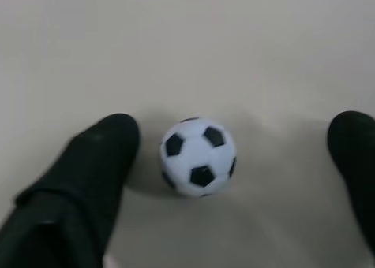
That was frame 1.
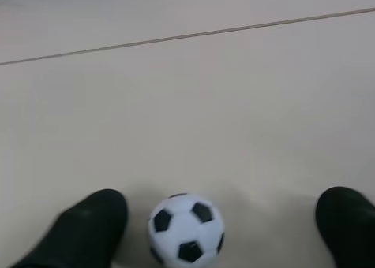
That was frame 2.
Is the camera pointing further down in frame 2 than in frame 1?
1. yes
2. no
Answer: 2. no
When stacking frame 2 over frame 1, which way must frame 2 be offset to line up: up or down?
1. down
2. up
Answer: 2. up
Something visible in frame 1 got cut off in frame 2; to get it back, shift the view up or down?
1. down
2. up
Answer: 1. down
